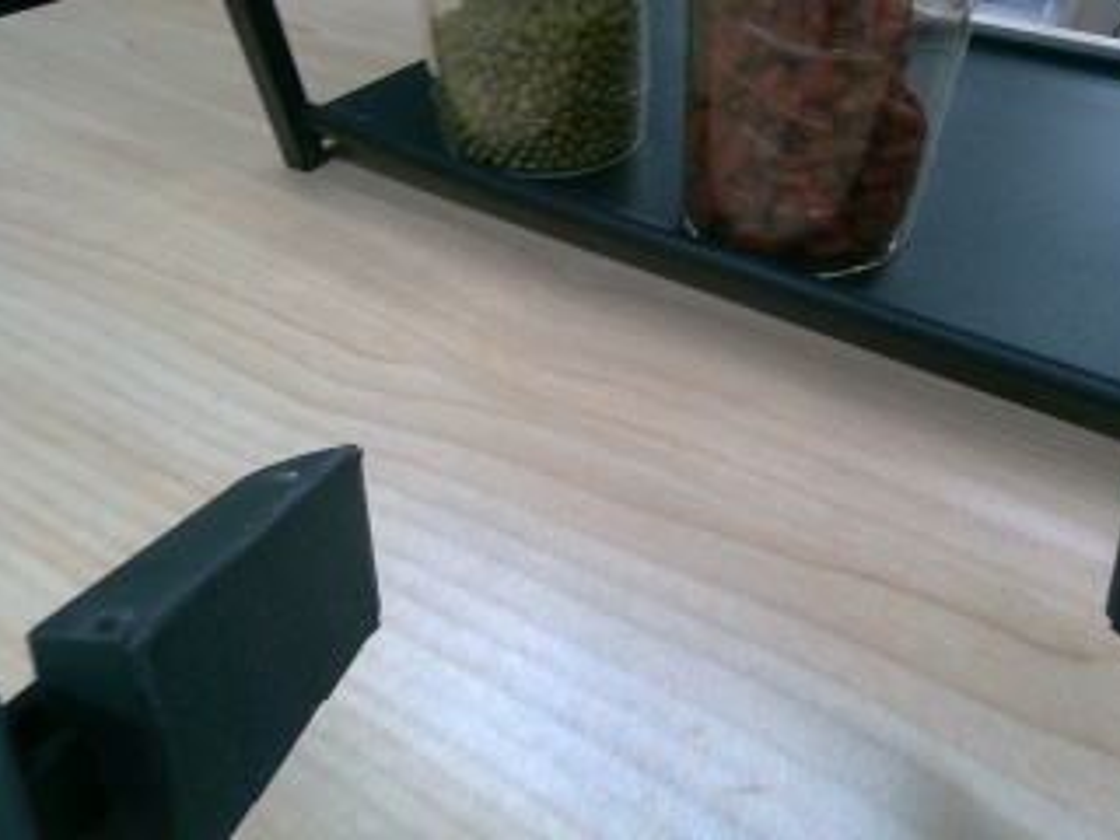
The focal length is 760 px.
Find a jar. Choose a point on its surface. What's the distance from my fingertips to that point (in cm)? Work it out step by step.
Where the fingertips would meet: pixel (737, 464), depth ~ 11.2 cm
Jar: pixel (820, 75), depth ~ 16.7 cm
Ahead = object depth - fingertip depth = 16.7 - 11.2 = 5.5 cm
Right of the fingertips ~ 2.3 cm
Down from the fingertips ~ -8.2 cm
Straight-line distance = sqrt(ahead**2 + right**2 + down**2) = sqrt(5.5**2 + 2.3**2 + (-8.2)**2) = 10.1 cm
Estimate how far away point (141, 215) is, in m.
0.225
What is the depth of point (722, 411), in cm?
17.2
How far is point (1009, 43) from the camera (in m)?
0.296
